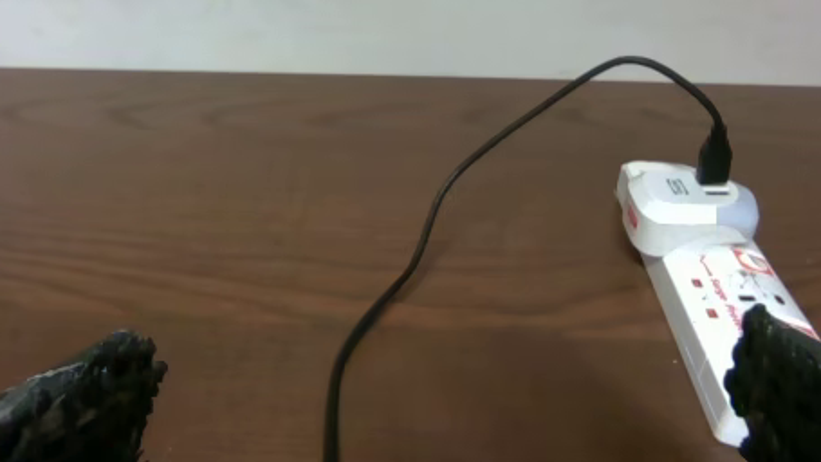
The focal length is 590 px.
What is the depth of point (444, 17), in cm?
58.8
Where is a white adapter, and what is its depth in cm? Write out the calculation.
Location: (690, 221)
Opposite edges: (665, 312), (769, 267)
Size in the image = √((769 − 665)² + (312 − 267)²) = 113 px
True size ≈ 6.5 cm
Distance = focal length × true size / size in the image = 590 × 6.5 / 113 = 33.9 cm
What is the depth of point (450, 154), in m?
0.484
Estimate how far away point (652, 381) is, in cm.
29.1
